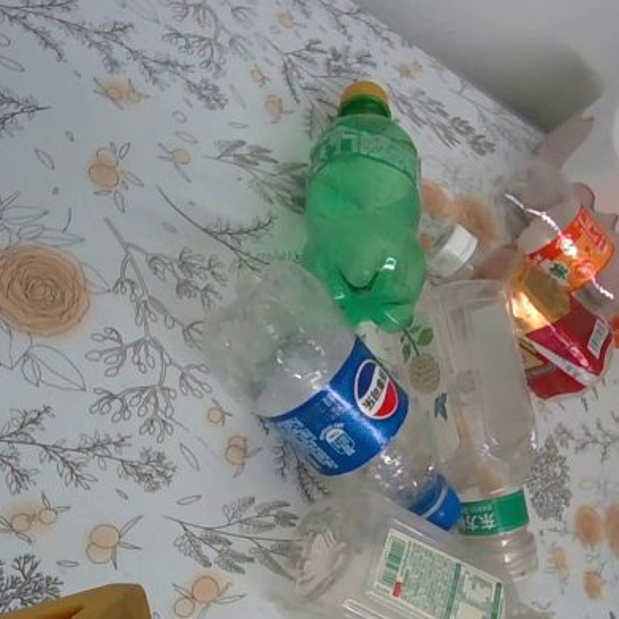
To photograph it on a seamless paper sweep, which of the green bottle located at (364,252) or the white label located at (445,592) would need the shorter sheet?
The white label
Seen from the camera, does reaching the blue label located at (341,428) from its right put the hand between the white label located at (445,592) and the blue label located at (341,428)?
Yes
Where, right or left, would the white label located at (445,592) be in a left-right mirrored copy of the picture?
Left
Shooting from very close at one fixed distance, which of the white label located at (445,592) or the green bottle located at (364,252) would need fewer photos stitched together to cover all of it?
The white label
